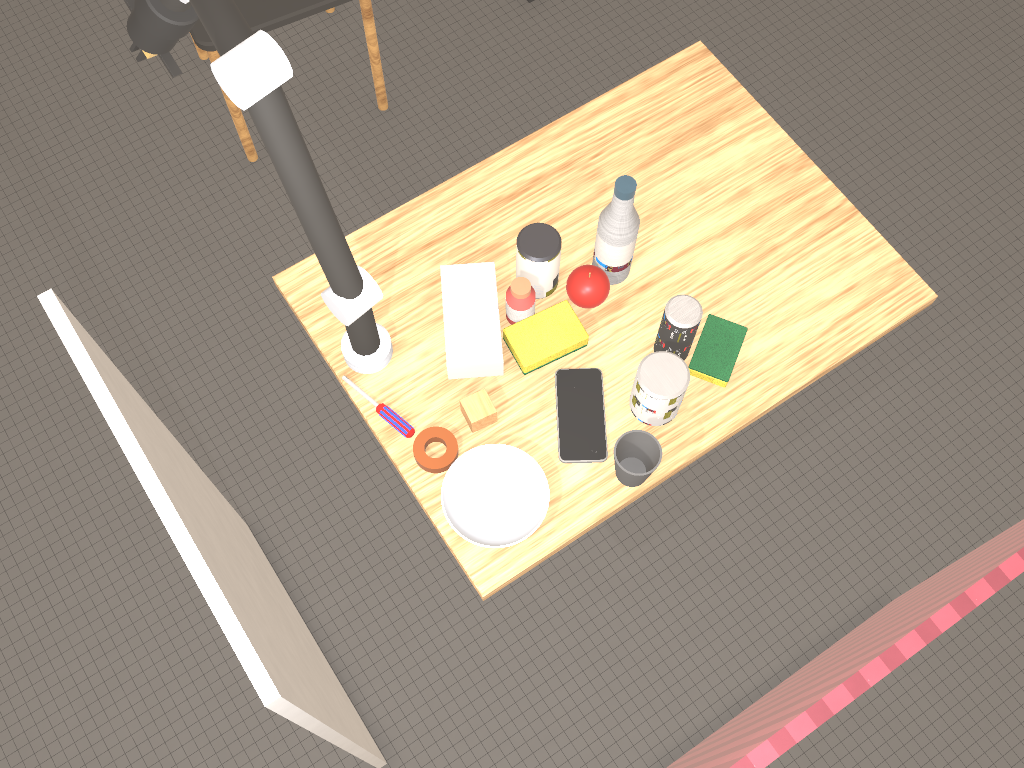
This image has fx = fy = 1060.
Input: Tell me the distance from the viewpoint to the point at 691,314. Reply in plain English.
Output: Roughly 1.48 m.
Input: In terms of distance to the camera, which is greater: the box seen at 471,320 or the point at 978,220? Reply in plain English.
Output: The point at 978,220 is further.
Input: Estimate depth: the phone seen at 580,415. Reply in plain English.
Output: Approximately 1.56 m.
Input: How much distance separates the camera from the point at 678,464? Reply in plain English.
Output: Close to 1.54 m.
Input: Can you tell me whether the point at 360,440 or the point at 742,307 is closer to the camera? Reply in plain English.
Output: The point at 742,307, it seems.
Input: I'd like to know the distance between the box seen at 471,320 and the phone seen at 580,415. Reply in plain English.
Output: 0.21 m or so.
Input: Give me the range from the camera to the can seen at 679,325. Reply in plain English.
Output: About 1.48 m.
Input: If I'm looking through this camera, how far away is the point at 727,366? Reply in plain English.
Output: Close to 1.57 m.
